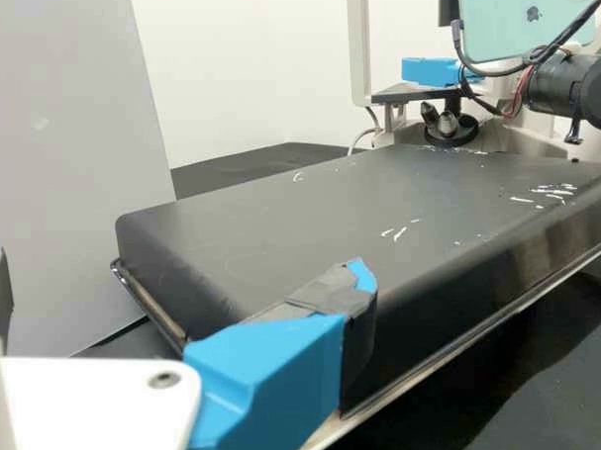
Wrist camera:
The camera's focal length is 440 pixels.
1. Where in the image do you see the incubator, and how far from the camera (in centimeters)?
I can't tell, because I don't see any incubator.
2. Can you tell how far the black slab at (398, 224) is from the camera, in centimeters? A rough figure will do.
30 centimeters.
